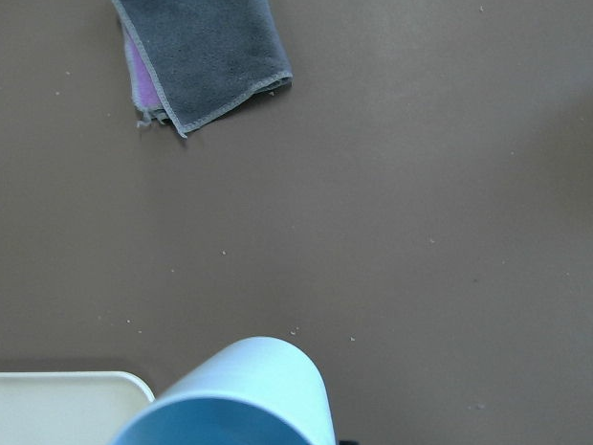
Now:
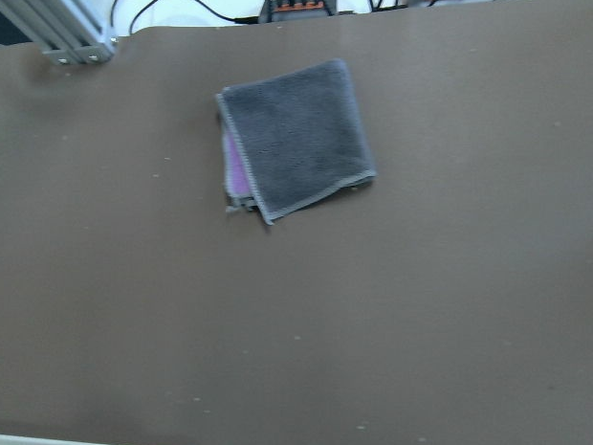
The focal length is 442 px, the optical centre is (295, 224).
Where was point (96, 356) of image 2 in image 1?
[19, 289]
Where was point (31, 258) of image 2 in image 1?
out of view
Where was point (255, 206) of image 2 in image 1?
[168, 119]
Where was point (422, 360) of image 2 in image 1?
[346, 262]
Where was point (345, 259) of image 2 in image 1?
[266, 169]
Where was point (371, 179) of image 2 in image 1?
[288, 81]
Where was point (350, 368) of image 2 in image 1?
[277, 277]
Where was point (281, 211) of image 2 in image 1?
[196, 123]
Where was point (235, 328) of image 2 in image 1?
[159, 248]
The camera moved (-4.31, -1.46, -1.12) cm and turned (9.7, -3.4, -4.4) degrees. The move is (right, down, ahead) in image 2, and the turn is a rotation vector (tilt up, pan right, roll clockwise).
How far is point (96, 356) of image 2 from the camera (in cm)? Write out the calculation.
Match in image 1: (19, 289)
Lens distortion: small
With the camera's turn undone = (19, 289) rotated by (-9.7, 3.4, 4.4) degrees = (38, 344)
Parallax in x = 38 − 96 = -58 px
Pixels from centre = 38 − 295 = -257 px
Depth = (focal length × move right − pixels from centre × move ahead) / parallax = (442 × (-4.31) − (-257) × (-1.12)) / (-58) = (-1905.02 − 287.84) / (-58) = -2192.86 / (-58) = 37.8 cm
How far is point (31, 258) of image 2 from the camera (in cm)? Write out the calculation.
Match in image 1: out of view, so can't triangulate
Depth by eye ≈ 41.4 cm
